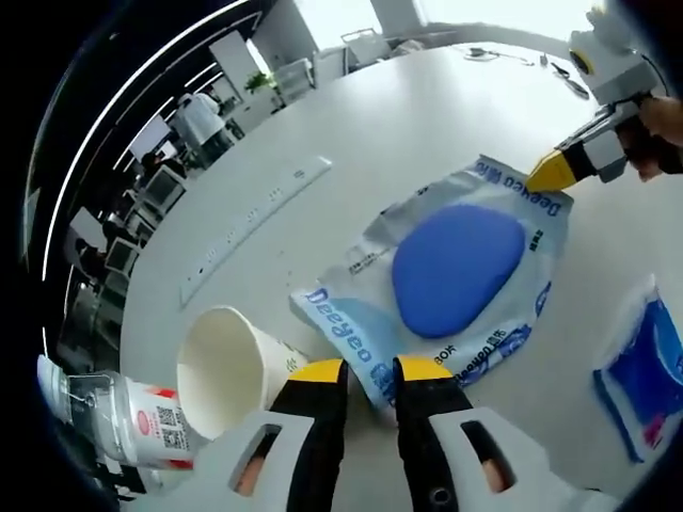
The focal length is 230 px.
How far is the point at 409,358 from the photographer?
107 mm

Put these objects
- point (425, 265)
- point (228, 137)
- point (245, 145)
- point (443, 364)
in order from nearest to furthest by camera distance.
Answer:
point (443, 364)
point (425, 265)
point (245, 145)
point (228, 137)

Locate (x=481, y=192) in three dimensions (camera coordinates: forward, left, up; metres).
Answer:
(0.166, -0.099, 0.059)

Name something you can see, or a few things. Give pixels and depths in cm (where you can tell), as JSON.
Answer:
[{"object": "white table", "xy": [407, 128], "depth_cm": 27.2}, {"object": "paper cup", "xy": [229, 367]}, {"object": "blue-and-white packet", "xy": [459, 278], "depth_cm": 13.3}]

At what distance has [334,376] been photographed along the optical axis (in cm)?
9.3

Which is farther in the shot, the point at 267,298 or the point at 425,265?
the point at 267,298

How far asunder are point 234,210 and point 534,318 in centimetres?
39.8

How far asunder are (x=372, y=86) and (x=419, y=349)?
1.947 ft

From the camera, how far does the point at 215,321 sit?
9.5cm

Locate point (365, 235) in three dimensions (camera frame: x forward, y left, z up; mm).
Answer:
(172, -2, 21)

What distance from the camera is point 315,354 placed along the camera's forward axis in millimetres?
153

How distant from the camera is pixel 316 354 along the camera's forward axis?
15.2cm

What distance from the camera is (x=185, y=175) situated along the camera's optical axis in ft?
5.521

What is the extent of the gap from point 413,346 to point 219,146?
268.4cm

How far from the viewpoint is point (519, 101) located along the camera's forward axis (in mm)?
243

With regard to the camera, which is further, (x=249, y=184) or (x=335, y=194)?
(x=249, y=184)

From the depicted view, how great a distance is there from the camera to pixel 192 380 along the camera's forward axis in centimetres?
8.5

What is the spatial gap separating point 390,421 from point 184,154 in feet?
9.883
